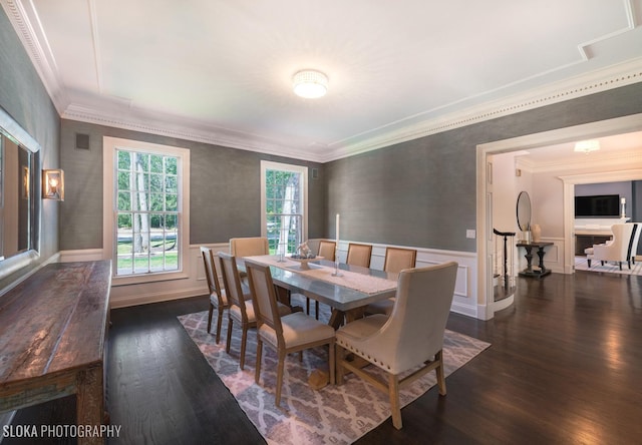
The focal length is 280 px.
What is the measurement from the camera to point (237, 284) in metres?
2.37

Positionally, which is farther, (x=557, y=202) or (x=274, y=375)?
(x=557, y=202)

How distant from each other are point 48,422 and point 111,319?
197cm

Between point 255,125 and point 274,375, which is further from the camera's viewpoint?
point 255,125

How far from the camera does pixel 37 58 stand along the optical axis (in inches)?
96.0

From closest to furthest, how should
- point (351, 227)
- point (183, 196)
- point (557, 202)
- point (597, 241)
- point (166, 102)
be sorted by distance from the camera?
point (166, 102), point (183, 196), point (351, 227), point (557, 202), point (597, 241)

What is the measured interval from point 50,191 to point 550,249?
30.4ft

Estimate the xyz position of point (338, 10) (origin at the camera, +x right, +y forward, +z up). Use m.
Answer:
(0.13, 2.00, 1.53)

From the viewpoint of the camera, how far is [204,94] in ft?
11.0

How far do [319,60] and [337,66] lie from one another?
0.66ft

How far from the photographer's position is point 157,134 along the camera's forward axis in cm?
423

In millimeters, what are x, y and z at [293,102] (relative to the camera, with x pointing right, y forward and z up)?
(-355, 3562, 1542)

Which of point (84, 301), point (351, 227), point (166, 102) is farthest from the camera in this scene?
point (351, 227)

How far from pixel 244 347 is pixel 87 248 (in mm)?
2918

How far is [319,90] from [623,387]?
3.59m

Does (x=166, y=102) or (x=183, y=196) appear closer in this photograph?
(x=166, y=102)

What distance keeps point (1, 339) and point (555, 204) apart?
910cm

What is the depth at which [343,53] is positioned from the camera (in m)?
2.50

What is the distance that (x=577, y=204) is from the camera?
9461 mm

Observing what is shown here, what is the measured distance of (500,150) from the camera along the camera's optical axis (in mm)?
3467

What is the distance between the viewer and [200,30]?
86.7 inches

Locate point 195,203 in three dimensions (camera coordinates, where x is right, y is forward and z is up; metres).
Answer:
(-2.06, 4.53, 0.30)

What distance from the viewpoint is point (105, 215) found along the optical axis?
151 inches
